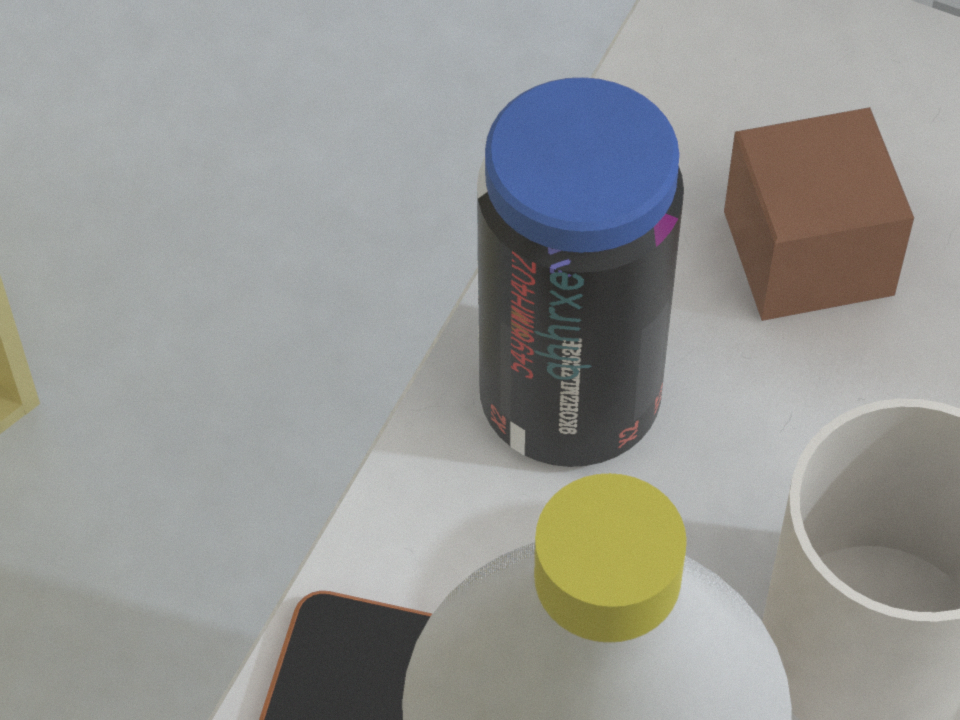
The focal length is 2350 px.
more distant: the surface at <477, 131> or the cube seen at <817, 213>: The surface at <477, 131>
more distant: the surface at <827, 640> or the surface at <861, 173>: The surface at <861, 173>
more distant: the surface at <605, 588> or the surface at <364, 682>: The surface at <364, 682>
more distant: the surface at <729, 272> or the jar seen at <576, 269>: The surface at <729, 272>
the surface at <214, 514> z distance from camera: 182.8 centimetres
